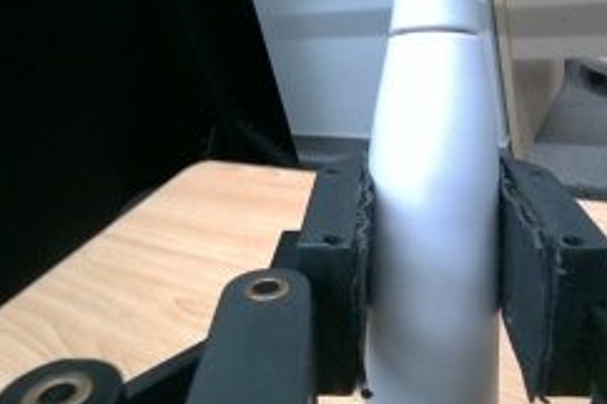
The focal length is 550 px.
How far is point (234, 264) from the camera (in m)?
0.438
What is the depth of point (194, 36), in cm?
128.4
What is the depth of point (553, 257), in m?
0.075
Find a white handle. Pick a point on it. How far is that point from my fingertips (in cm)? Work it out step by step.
Where the fingertips would meet: at (428, 199), depth ~ 11.2 cm
White handle: at (432, 282), depth ~ 9.1 cm
Forward = object depth - fingertip depth = 9.1 - 11.2 = -2.1 cm
Right of the fingertips ~ -0.1 cm
Down from the fingertips ~ 1.3 cm
Distance = sqrt(forward**2 + right**2 + down**2) = sqrt((-2.1)**2 + (-0.1)**2 + 1.3**2) = 2.5 cm
